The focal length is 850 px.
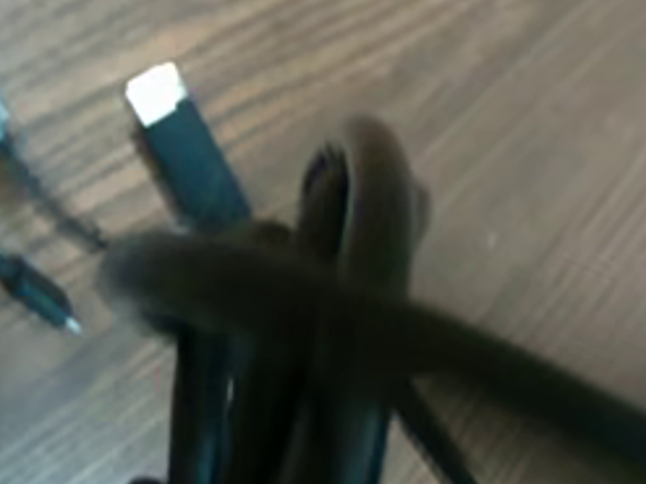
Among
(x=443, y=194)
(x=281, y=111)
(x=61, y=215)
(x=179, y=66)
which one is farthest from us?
(x=443, y=194)

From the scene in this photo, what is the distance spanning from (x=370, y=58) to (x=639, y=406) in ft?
0.776

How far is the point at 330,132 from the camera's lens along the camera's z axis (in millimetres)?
308

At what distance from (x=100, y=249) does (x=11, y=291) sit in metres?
0.030

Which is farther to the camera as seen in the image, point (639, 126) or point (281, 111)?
point (639, 126)

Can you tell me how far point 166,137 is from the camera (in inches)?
10.31

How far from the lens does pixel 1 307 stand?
227 millimetres

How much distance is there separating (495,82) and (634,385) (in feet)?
0.570

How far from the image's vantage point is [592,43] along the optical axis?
0.417 meters

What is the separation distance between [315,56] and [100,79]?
0.283ft

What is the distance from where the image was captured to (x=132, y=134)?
0.255m

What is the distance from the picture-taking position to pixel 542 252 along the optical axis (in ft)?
1.285

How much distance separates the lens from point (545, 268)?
39.3cm

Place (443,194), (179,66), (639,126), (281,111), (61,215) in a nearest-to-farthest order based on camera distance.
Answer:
1. (61,215)
2. (179,66)
3. (281,111)
4. (443,194)
5. (639,126)

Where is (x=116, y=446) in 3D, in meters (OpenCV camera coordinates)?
(-0.063, 0.061, 0.251)

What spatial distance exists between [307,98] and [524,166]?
12.4 centimetres

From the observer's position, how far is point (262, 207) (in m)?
0.288

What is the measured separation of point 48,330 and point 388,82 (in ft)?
0.531

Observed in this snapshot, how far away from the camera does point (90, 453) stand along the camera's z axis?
24.6 centimetres

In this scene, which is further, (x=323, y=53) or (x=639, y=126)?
(x=639, y=126)

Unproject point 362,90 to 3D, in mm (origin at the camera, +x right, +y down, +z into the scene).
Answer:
(13, -56, 318)

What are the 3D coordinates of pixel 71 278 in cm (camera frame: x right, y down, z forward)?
(-7.4, 1.1, 24.1)
